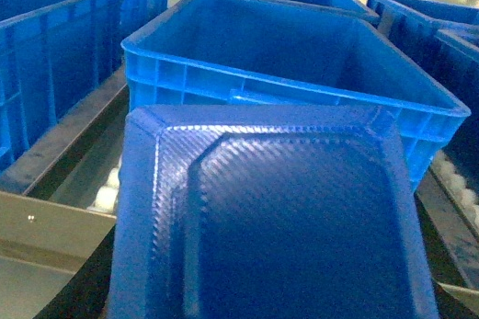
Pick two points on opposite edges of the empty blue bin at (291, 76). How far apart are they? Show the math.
Actual span ≈ 31.4 cm
Endpoints: (136, 33), (458, 124)
Span in pixels = sqrt((458 - 136)^2 + (124 - 33)^2) = 335 px
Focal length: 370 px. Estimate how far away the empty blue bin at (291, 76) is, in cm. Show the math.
Depth = focal length * actual span / span in pixels = 370 * 31.4 / 335 = 34.7 cm
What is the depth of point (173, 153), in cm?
7.3
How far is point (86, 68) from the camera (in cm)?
58.5
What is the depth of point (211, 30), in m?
0.719
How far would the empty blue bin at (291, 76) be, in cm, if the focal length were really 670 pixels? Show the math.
Depth = focal length * actual span / span in pixels = 670 * 31.4 / 335 = 62.8 cm
